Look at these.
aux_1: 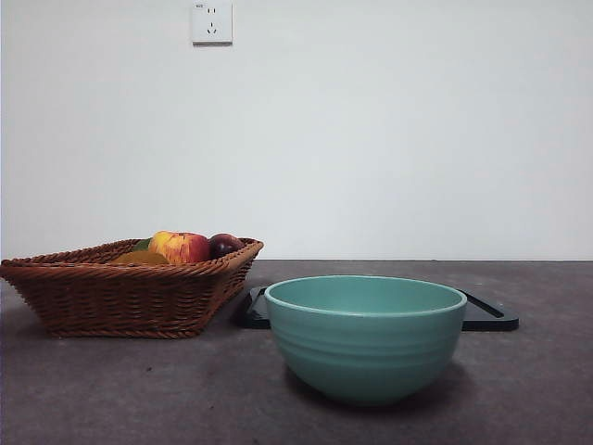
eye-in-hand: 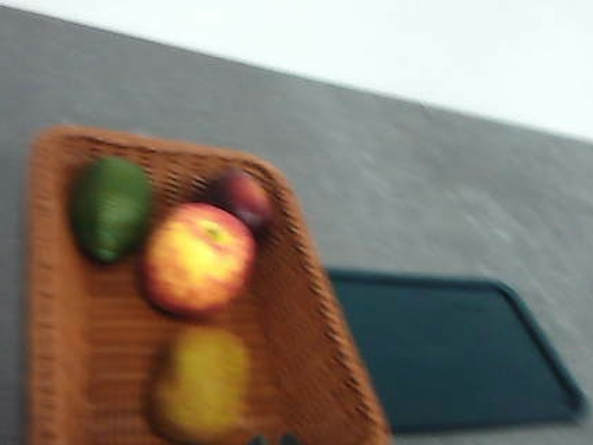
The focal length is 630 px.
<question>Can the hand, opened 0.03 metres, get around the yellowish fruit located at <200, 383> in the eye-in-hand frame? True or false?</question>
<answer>False</answer>
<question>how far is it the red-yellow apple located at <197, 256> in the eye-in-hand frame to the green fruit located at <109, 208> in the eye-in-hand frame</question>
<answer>Around 0.072 metres</answer>
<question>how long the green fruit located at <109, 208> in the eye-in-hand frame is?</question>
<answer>Around 0.076 metres</answer>
